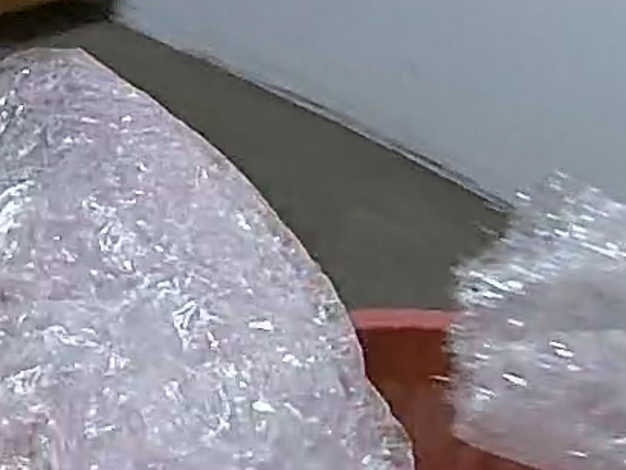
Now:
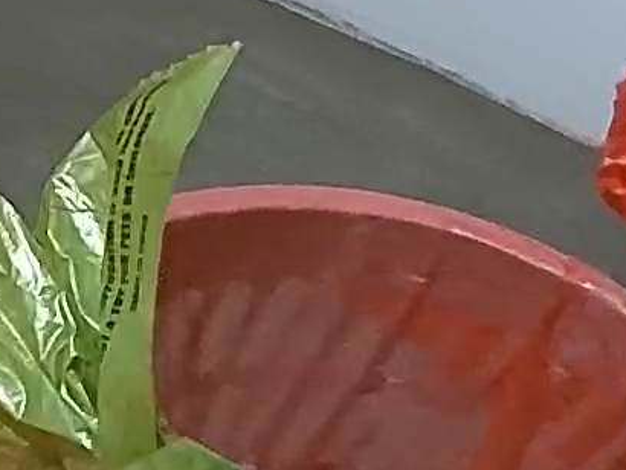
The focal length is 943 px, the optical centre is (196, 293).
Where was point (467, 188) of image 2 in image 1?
hidden
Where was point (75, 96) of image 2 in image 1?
hidden
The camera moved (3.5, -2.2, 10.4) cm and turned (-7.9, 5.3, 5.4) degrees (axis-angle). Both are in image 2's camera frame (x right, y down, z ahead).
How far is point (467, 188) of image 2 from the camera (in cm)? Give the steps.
Match in image 1: hidden, so can't triangulate
Estimated depth ≈ 120.8 cm
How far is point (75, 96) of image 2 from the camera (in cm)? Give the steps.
Match in image 1: hidden, so can't triangulate
Estimated depth ≈ 131.0 cm
